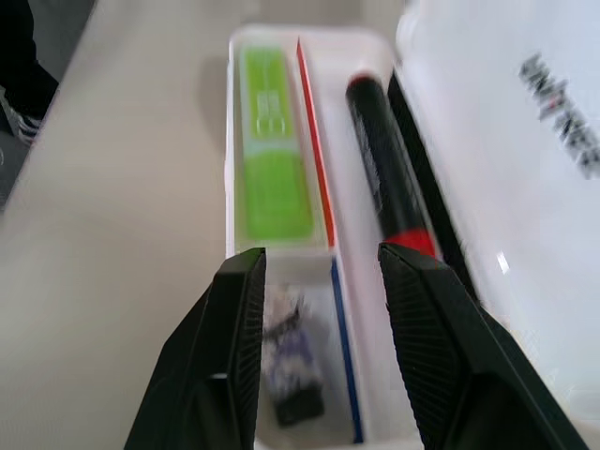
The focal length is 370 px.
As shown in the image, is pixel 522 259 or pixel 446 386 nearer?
pixel 446 386

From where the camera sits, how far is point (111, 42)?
23.0 cm

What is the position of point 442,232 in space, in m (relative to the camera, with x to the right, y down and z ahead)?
(0.064, 0.003, 0.161)

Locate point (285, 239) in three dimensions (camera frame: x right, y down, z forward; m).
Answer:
(-0.004, 0.006, 0.154)

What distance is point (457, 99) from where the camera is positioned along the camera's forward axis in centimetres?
18.2

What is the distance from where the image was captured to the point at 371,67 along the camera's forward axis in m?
0.220

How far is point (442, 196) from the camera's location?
0.561 ft

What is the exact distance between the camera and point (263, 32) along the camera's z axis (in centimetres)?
21.0

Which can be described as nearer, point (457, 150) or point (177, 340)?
point (177, 340)

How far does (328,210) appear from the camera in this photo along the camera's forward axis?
16.0 centimetres

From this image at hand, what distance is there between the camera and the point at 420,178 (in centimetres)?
17.6

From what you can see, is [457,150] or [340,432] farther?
[457,150]

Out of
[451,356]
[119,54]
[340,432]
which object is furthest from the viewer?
[119,54]

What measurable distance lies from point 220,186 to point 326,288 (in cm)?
7.3

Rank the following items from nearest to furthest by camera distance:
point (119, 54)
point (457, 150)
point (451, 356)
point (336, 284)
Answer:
1. point (451, 356)
2. point (336, 284)
3. point (457, 150)
4. point (119, 54)

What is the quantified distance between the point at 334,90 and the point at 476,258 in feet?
0.388

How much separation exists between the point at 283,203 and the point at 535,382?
0.384ft

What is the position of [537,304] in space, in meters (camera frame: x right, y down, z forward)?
(0.089, 0.029, 0.136)

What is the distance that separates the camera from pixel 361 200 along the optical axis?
17.6cm

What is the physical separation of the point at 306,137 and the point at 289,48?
66 mm

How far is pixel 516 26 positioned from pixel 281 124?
110 millimetres

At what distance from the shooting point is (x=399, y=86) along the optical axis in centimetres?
20.7

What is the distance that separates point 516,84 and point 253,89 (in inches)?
4.71
